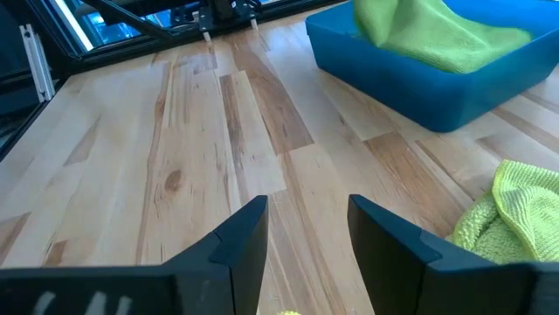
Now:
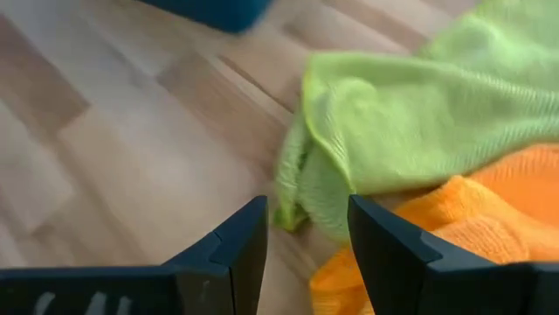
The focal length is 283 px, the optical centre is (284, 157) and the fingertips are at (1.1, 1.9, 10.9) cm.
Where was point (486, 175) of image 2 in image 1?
out of view
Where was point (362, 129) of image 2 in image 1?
[549, 229]
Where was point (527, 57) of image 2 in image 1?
out of view
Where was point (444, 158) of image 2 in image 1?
out of view
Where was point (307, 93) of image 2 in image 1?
[498, 186]
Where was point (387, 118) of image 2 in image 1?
out of view
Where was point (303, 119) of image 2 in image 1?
[492, 199]
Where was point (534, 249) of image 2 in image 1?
out of view
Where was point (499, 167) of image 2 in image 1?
out of view
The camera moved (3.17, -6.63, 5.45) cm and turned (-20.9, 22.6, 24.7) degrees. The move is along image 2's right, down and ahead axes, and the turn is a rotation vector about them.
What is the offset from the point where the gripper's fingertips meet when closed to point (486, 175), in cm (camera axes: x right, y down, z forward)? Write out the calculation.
Same point in image 1: out of view, so can't triangulate
Estimated depth: about 13.6 cm
Right of the camera = (x - centre x) * depth / focal length = (486 - 284) * 13.6 / 283 = 9.7 cm
Down from the camera = (y - centre y) * depth / focal length = (175 - 157) * 13.6 / 283 = 0.9 cm
Offset = (right, down, depth) - fingertips = (9.7, 0.9, 13.6) - (1.1, 1.9, 10.9) = (8.6, -1.0, 2.7) cm
Would closing now pinch that exact spot? no
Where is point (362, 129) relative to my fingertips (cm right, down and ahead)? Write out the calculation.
Same point in image 1: (549, 229)
Lens distortion: small
With the camera's turn undone = (549, 229) rotated by (20.9, -22.6, -24.7) degrees = (382, 48)
Parallax in y = 48 - 129 = -81 px
Pixels from centre = 48 - 157 = -109 px
Depth = (focal length * move down - pixels from centre * move ahead) / parallax = (283 * (-6.63) - (-109) * 5.45) / (-81) = (-1876.29 - (-594.05)) / (-81) = -1282.24 / (-81) = 15.8 cm
Right of the camera = (x - centre x) * depth / focal length = (362 - 284) * 15.8 / 283 = 4.4 cm
Down from the camera = (y - centre y) * depth / focal length = (129 - 157) * 15.8 / 283 = -1.6 cm
Offset = (right, down, depth) - fingertips = (4.4, -1.6, 15.8) - (1.1, 1.9, 10.9) = (3.3, -3.5, 4.9) cm
Would closing now pinch that exact spot? no
